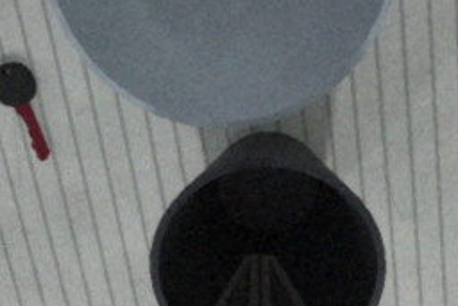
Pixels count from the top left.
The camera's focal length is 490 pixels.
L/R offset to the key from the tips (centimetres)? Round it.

12 centimeters left.

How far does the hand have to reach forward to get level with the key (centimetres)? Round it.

11 centimeters.

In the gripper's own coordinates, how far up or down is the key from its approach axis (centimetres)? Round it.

3 centimeters up.

